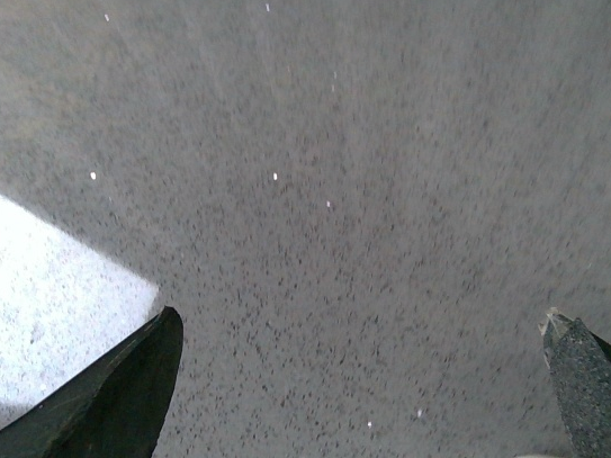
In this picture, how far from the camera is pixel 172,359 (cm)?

10 cm

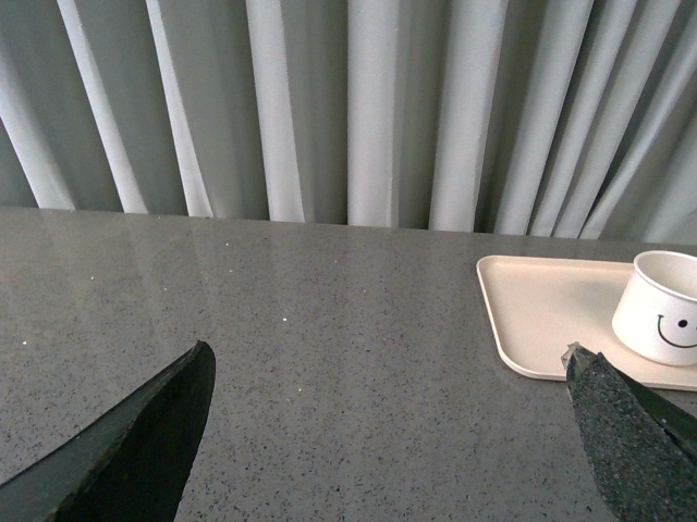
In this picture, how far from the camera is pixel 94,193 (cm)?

76 cm

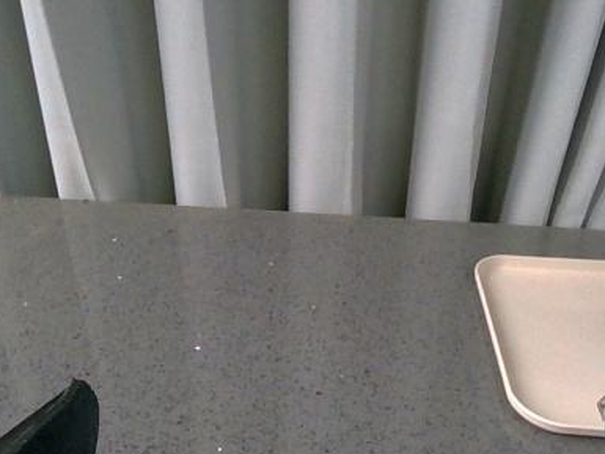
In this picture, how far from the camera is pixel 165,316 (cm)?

53 cm

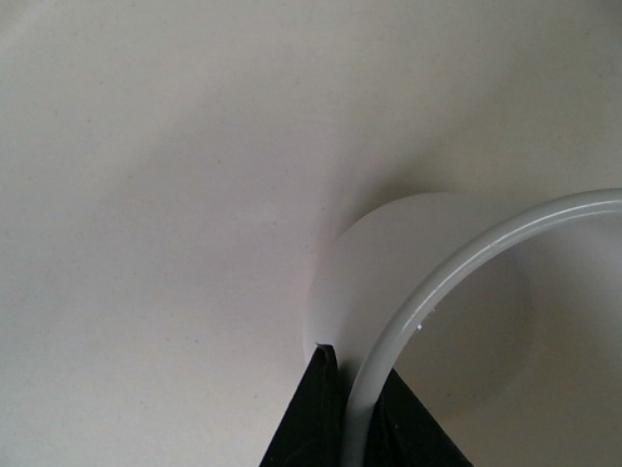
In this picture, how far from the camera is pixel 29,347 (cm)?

17 cm

